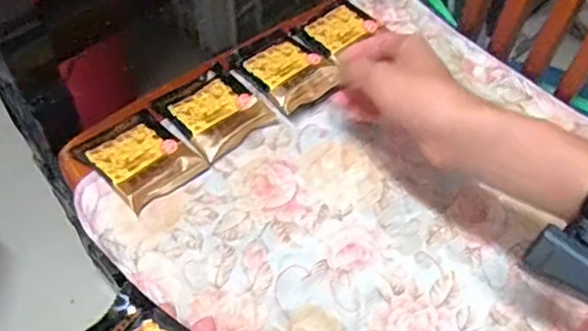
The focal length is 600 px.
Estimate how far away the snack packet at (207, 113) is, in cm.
54.2
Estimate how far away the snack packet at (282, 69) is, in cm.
57.1
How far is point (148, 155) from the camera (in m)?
0.50
